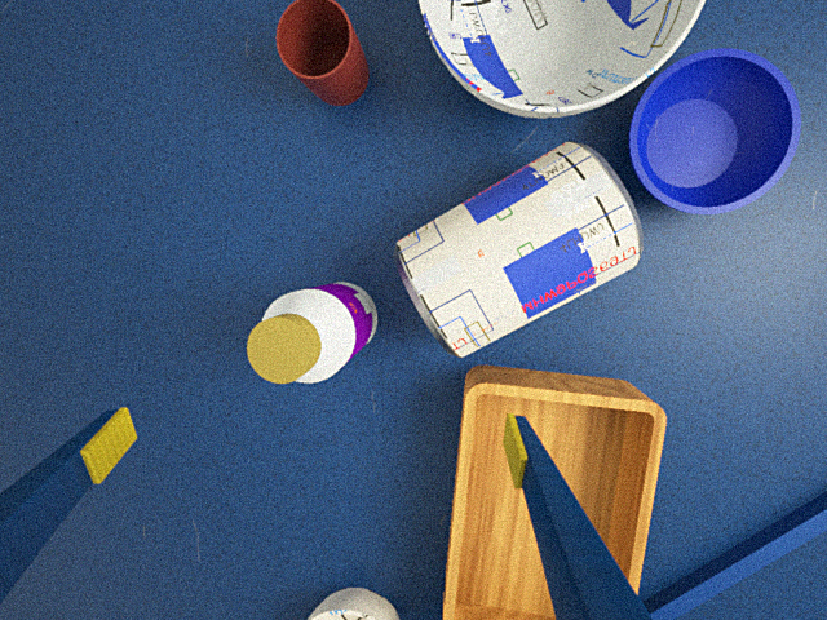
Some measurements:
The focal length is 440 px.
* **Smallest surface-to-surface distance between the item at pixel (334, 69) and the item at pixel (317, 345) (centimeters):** 11
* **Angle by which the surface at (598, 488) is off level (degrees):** 0
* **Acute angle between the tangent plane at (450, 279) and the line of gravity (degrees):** 82
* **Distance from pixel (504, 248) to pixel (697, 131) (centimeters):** 15
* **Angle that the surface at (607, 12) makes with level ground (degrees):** 42
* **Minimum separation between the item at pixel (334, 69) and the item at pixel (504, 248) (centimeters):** 9
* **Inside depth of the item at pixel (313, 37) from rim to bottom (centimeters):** 5
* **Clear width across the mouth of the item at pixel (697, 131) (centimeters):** 8
